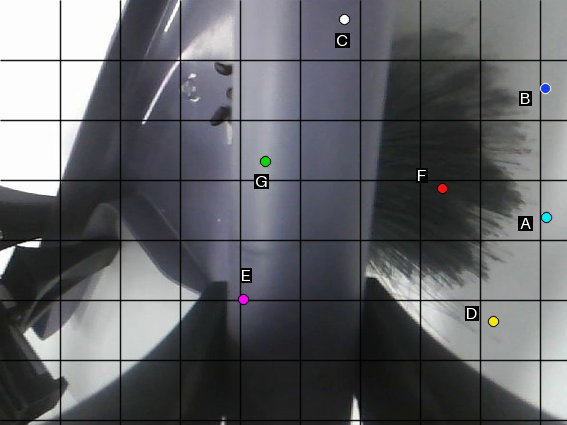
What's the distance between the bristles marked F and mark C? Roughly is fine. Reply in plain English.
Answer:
Around 12 cm, point to point.
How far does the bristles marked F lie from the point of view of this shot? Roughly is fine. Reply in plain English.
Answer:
I'd say 19 cm.
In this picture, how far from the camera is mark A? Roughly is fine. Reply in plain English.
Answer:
Depth: 18 cm.
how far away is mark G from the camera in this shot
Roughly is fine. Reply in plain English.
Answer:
It's about 10 cm away.
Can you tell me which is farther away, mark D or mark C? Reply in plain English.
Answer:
My answer is mark D.
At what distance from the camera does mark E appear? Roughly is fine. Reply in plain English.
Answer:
Depth: 10 cm.
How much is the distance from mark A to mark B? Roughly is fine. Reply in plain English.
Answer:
roughly 4 cm
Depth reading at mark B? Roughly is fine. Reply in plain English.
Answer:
17 cm.
